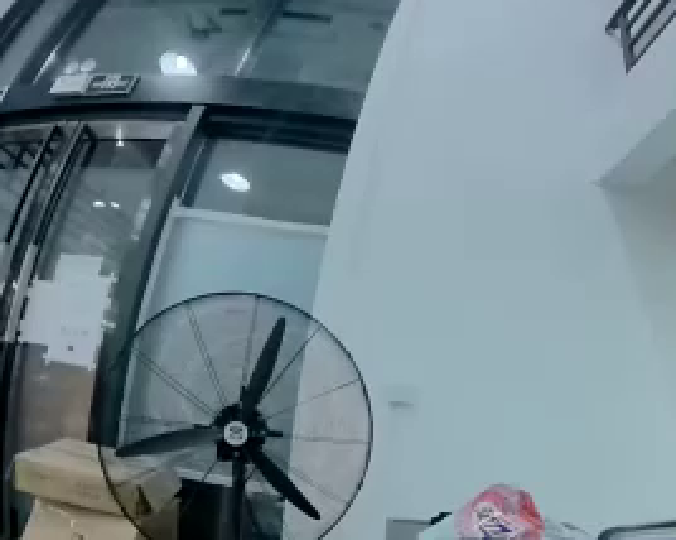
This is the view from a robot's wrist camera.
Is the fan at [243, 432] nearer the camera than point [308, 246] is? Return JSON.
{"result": true}
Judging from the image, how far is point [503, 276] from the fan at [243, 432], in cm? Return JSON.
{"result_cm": 109.7}
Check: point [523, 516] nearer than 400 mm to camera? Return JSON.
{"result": false}
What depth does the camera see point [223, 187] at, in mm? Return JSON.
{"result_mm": 2150}
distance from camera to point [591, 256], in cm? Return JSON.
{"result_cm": 142.9}
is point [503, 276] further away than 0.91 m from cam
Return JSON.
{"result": true}
